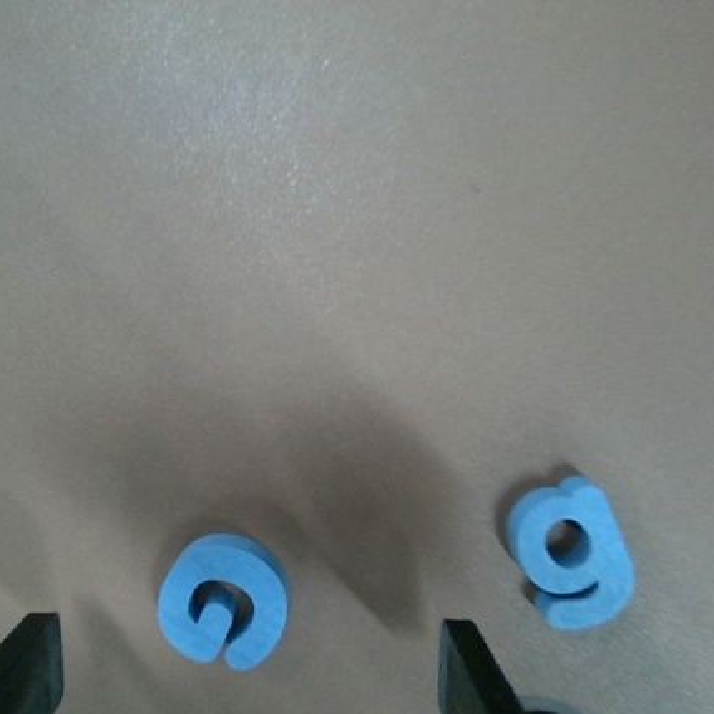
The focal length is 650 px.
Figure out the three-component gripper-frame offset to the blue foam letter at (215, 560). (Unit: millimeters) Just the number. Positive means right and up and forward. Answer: -8, +25, -6
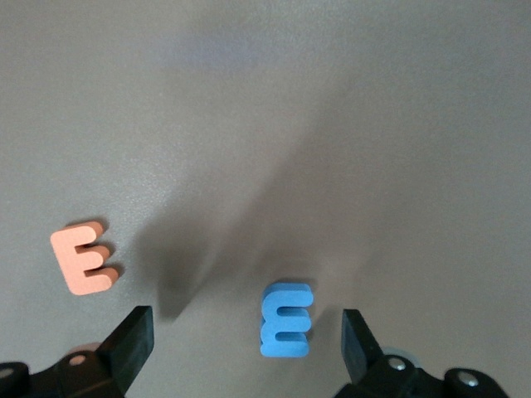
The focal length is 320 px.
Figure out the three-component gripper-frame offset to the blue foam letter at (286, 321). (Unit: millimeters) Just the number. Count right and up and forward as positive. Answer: +19, +6, -11
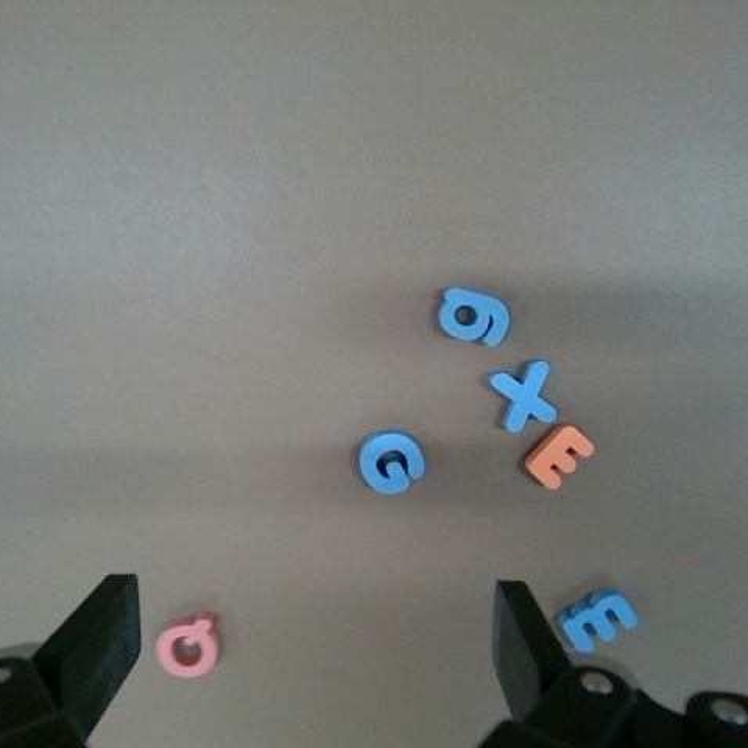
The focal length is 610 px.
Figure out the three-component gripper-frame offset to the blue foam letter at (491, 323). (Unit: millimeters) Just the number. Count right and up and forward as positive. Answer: +77, +78, +141
